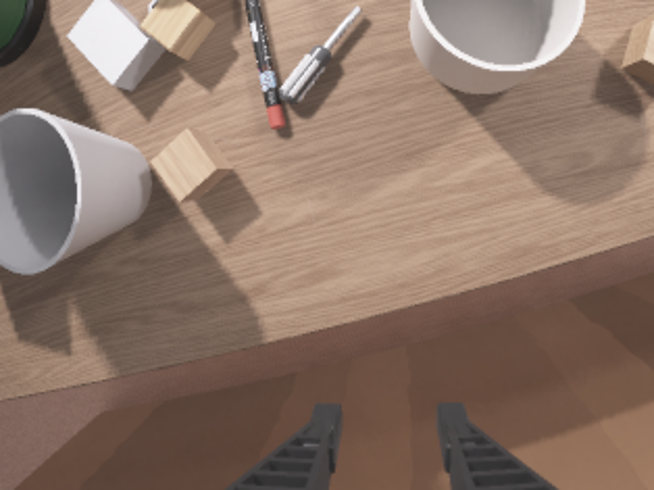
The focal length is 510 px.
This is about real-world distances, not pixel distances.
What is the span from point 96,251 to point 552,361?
755mm

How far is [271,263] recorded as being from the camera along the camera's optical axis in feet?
1.13

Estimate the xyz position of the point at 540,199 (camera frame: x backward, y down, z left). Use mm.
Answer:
(-313, -30, -140)

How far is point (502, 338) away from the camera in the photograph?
1002 mm

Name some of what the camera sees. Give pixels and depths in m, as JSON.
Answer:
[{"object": "screwdriver", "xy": [313, 65], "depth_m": 0.306}, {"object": "cup", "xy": [42, 188], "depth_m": 0.313}, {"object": "pen", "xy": [259, 38], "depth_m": 0.314}, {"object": "block", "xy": [192, 165], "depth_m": 0.308}]

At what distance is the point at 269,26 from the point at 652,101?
27.1cm

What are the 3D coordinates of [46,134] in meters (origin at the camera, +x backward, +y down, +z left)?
(-0.286, -0.068, 0.179)

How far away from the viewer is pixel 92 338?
0.37 meters

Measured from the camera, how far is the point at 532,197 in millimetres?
314

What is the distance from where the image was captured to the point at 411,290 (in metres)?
0.33

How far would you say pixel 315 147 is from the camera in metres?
0.33

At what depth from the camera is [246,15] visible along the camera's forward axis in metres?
0.32

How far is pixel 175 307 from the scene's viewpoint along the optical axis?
35.8 centimetres

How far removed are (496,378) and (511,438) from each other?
0.684ft
